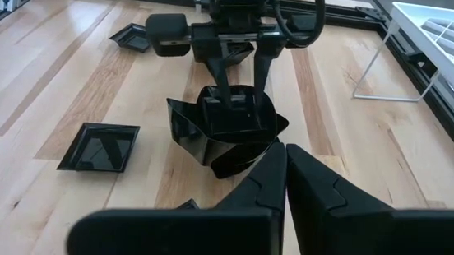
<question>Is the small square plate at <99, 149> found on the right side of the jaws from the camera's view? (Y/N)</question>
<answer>N</answer>
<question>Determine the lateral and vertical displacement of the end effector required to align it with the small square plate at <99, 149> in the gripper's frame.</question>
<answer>left by 18.8 centimetres, then down by 8.9 centimetres</answer>
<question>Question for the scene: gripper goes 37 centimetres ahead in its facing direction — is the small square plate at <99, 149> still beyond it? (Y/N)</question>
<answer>N</answer>
